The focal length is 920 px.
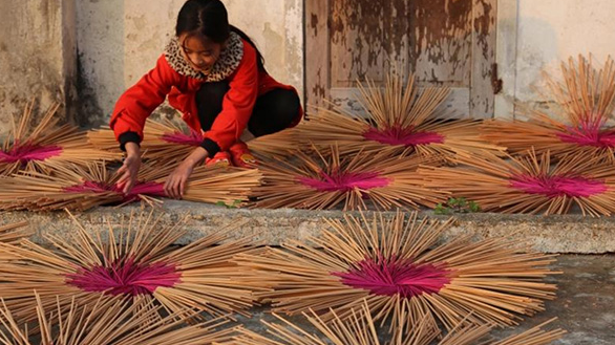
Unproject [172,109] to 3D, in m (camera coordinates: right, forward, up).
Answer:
(-0.62, 4.21, 0.29)

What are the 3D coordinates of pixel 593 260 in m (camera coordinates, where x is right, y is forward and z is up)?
(0.83, 2.68, -0.26)

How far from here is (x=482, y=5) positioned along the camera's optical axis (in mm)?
4012

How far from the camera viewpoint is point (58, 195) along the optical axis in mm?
2808

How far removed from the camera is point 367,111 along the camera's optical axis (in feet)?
13.3

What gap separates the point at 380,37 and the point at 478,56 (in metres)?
0.44

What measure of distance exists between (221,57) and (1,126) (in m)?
1.57

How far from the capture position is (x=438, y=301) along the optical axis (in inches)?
87.8

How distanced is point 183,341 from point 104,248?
2.42 ft

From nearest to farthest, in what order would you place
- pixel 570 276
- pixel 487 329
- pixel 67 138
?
pixel 487 329
pixel 570 276
pixel 67 138

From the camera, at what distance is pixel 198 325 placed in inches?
82.7

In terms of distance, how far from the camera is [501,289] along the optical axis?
7.60 feet

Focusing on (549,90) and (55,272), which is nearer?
(55,272)

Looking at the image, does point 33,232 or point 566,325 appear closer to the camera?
point 566,325

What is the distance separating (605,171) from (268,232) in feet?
3.90

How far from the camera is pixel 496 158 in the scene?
328cm

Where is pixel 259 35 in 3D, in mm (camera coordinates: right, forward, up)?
(-215, 4111, 619)

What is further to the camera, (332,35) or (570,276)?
(332,35)

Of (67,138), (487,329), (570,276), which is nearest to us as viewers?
(487,329)

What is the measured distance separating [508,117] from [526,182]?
3.78 ft

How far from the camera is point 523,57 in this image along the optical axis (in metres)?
4.05

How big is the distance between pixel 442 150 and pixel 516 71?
829 millimetres

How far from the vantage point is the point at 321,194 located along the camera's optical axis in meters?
2.95
